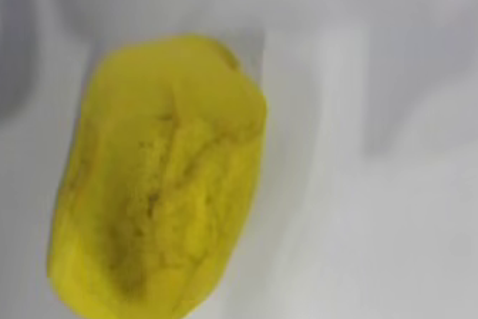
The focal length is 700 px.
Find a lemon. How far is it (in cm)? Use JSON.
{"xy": [160, 201], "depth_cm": 13.5}
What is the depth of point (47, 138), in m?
0.184
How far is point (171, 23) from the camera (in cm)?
17.5
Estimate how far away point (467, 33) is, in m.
0.168
